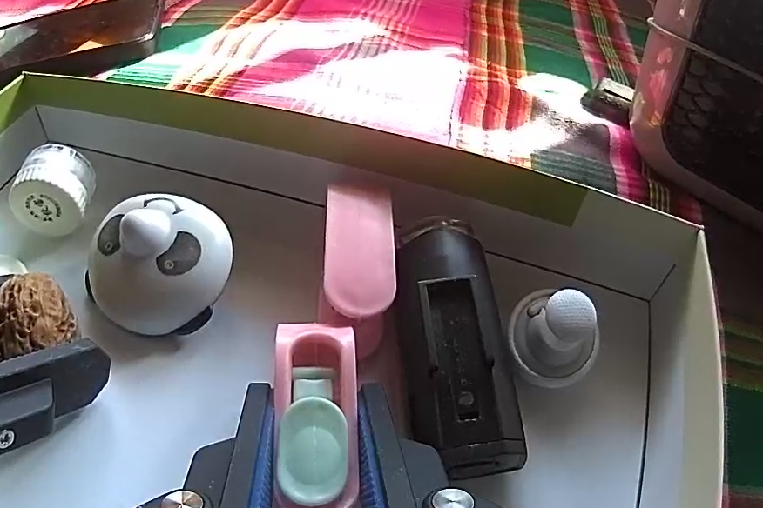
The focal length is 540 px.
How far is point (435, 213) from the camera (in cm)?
15.4
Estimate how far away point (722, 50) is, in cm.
13.3
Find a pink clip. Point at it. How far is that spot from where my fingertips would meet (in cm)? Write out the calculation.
Where the fingertips would meet: pixel (314, 414), depth: about 12.9 cm
Pink clip: pixel (359, 230), depth: about 13.7 cm
Ahead = object depth - fingertip depth = 13.7 - 12.9 = 0.8 cm
Right of the fingertips: about 1.1 cm
Down from the fingertips: about -4.6 cm
Straight-line distance = sqrt(ahead^2 + right^2 + down^2) = sqrt(0.8^2 + 1.1^2 + (-4.6)^2) = 4.8 cm
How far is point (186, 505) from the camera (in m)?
0.078
